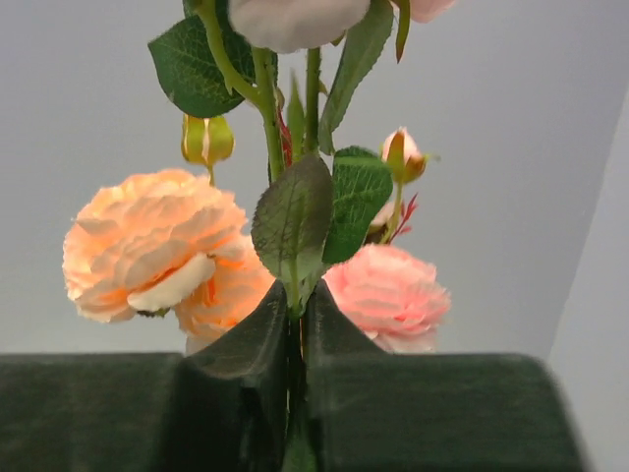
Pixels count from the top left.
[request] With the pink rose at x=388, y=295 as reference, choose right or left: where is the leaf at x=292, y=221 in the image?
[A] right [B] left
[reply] [B]
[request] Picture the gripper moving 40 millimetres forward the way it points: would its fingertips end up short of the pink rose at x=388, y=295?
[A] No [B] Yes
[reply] [A]
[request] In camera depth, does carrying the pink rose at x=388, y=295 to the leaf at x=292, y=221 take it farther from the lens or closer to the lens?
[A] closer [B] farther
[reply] [A]
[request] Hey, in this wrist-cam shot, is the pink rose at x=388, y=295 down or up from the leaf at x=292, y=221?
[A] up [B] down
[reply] [B]
